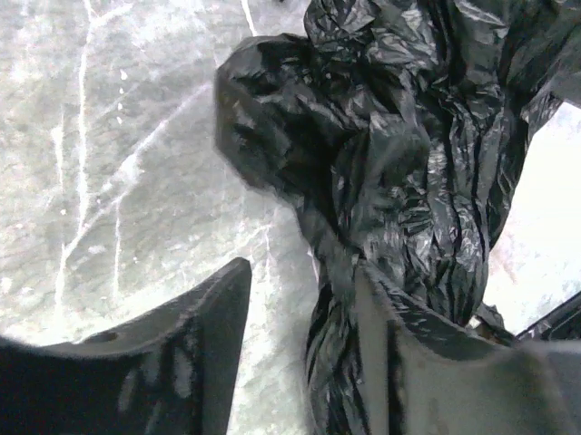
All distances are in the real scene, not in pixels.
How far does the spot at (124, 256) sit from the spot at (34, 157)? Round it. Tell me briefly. Roughly 8 cm in a straight line.
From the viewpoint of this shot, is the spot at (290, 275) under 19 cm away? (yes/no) No.
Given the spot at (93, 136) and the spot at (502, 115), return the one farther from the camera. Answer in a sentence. The spot at (93, 136) is more distant.
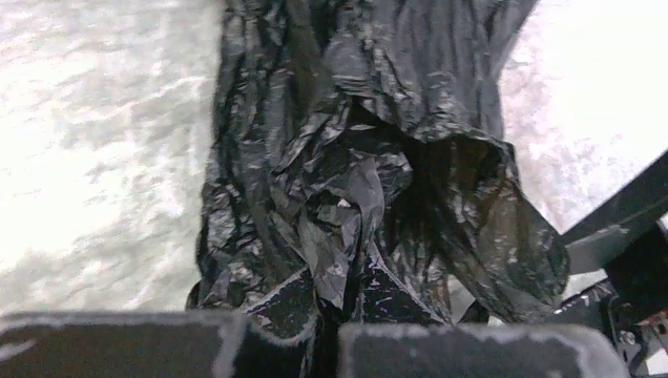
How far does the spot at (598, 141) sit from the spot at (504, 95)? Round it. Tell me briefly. Roughly 13 cm in a straight line.
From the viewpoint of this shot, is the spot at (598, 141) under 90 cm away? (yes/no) Yes.
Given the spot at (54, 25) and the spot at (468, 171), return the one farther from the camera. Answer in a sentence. The spot at (54, 25) is more distant.
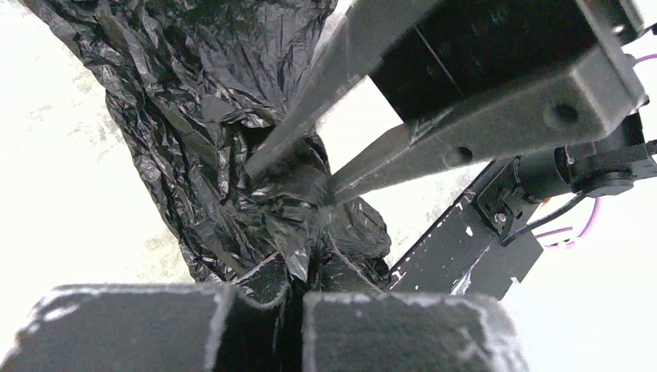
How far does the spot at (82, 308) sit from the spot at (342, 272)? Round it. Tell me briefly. Roughly 6 cm in a straight line.
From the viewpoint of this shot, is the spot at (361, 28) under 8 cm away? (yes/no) No.
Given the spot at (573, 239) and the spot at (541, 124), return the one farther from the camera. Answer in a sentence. The spot at (573, 239) is more distant.
